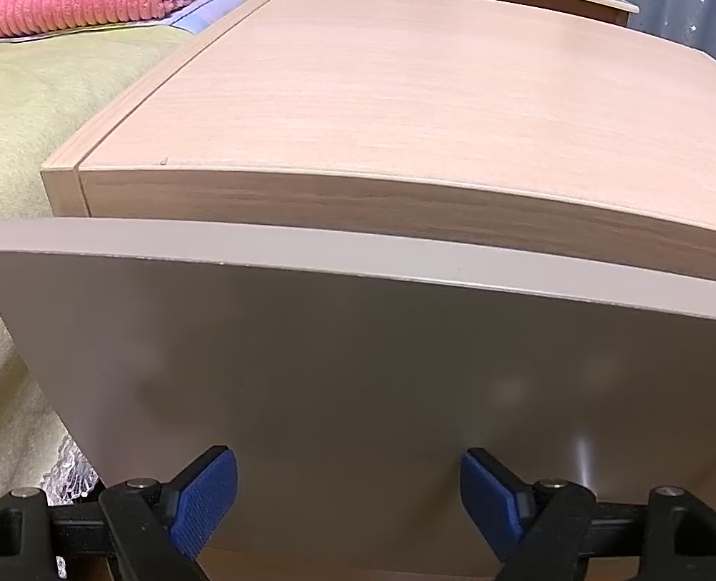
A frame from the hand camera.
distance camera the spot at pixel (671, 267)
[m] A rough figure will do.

about 0.15 metres

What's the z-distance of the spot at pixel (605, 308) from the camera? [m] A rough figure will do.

about 0.10 metres

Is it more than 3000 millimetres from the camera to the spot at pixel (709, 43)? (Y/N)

N

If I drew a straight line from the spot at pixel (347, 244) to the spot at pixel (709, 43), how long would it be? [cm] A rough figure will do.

about 174 centimetres

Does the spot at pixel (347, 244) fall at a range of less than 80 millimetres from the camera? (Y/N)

N

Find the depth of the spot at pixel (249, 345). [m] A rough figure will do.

about 0.12 metres

